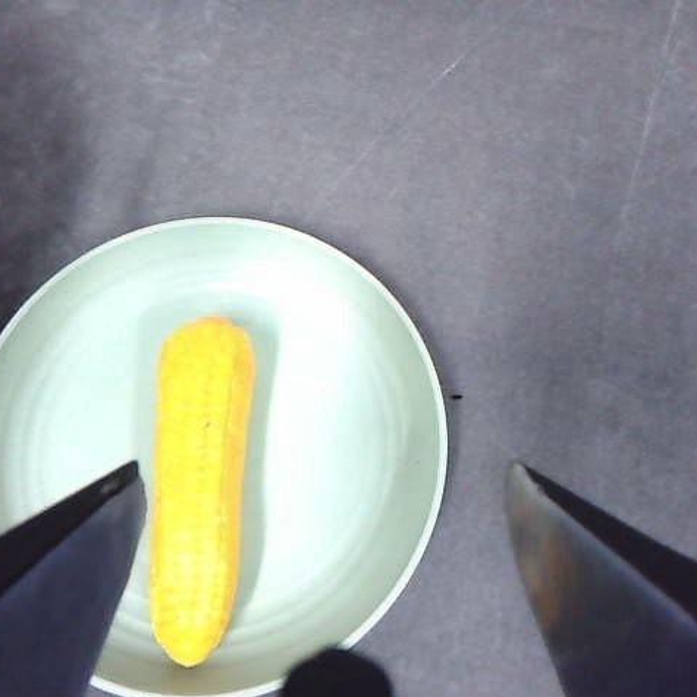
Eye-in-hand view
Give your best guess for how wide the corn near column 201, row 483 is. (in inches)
The span of the corn near column 201, row 483 from edge to edge is 1.4 in.
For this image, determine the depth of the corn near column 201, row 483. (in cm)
The corn near column 201, row 483 sits 25.5 cm from the camera.
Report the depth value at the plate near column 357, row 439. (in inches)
In this image, the depth of the plate near column 357, row 439 is roughly 11.7 in.
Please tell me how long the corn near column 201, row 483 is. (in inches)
End to end, the corn near column 201, row 483 spans about 5.4 in.
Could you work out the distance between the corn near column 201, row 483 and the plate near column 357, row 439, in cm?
Taking depth into account, the corn near column 201, row 483 and the plate near column 357, row 439 are 7.6 cm apart.
